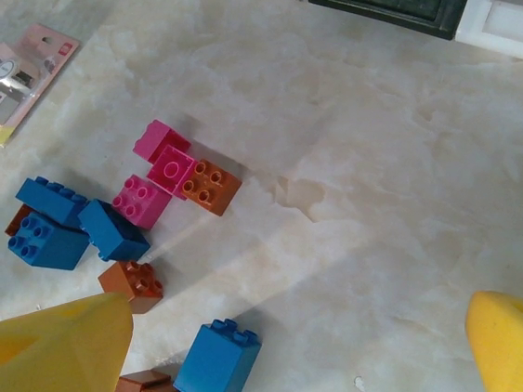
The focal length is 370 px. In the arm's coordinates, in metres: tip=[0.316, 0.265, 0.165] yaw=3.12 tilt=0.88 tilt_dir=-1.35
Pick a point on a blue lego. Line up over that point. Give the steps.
Blue lego: at (217, 364)
Where the gripper would land: (366, 319)
Offset right in the picture ≈ -0.084 m
Offset up in the picture ≈ -0.025 m
Picture right, in the arm's axes = (cos(yaw), sin(yaw)) = (cos(3.12), sin(3.12)) = (-1.000, 0.022)
Picture up, in the arm's axes = (-sin(yaw), cos(yaw)) = (-0.022, -1.000)
Move = offset right · picture right + offset up · picture up = -0.084 · (-1.000, 0.022) + (-0.025) · (-0.022, -1.000) = (0.085, 0.023) m
Target = tip + move = (0.316, 0.265) + (0.085, 0.023) = (0.401, 0.288) m
Distance to move = √(0.085² + 0.023²) = 0.088 m
Already lined up (within 0.02 m)? 0.088 ≥ 0.02, so no
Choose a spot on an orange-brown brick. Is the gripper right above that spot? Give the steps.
Orange-brown brick: at (133, 280)
Where the gripper would land: (366, 319)
Offset right in the picture ≈ -0.156 m
Offset up in the picture ≈ 0.027 m
Picture right, in the arm's axes = (cos(yaw), sin(yaw)) = (cos(3.12), sin(3.12)) = (-1.000, 0.022)
Picture up, in the arm's axes = (-sin(yaw), cos(yaw)) = (-0.022, -1.000)
Move = offset right · picture right + offset up · picture up = -0.156 · (-1.000, 0.022) + 0.027 · (-0.022, -1.000) = (0.155, -0.030) m
Target = tip + move = (0.316, 0.265) + (0.155, -0.030) = (0.471, 0.235) m
Distance to move = √(0.155² + (-0.030)²) = 0.158 m
Lined up (within 0.02 m)? 0.158 ≥ 0.02, so no
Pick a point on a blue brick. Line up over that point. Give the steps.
Blue brick: at (44, 243)
Where the gripper would land: (366, 319)
Offset right in the picture ≈ -0.229 m
Offset up in the picture ≈ 0.053 m
Picture right, in the arm's axes = (cos(yaw), sin(yaw)) = (cos(3.12), sin(3.12)) = (-1.000, 0.022)
Picture up, in the arm's axes = (-sin(yaw), cos(yaw)) = (-0.022, -1.000)
Move = offset right · picture right + offset up · picture up = -0.229 · (-1.000, 0.022) + 0.053 · (-0.022, -1.000) = (0.228, -0.058) m
Target = tip + move = (0.316, 0.265) + (0.228, -0.058) = (0.544, 0.207) m
Distance to move = √(0.228² + (-0.058)²) = 0.235 m
Already lined up (within 0.02 m)? 0.235 ≥ 0.02, so no
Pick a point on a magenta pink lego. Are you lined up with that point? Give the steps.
Magenta pink lego: at (141, 202)
Where the gripper would land: (366, 319)
Offset right in the picture ≈ -0.164 m
Offset up in the picture ≈ 0.085 m
Picture right, in the arm's axes = (cos(yaw), sin(yaw)) = (cos(3.12), sin(3.12)) = (-1.000, 0.022)
Picture up, in the arm's axes = (-sin(yaw), cos(yaw)) = (-0.022, -1.000)
Move = offset right · picture right + offset up · picture up = -0.164 · (-1.000, 0.022) + 0.085 · (-0.022, -1.000) = (0.162, -0.089) m
Target = tip + move = (0.316, 0.265) + (0.162, -0.089) = (0.478, 0.176) m
Distance to move = √(0.162² + (-0.089)²) = 0.185 m
Lined up (within 0.02 m)? 0.185 ≥ 0.02, so no
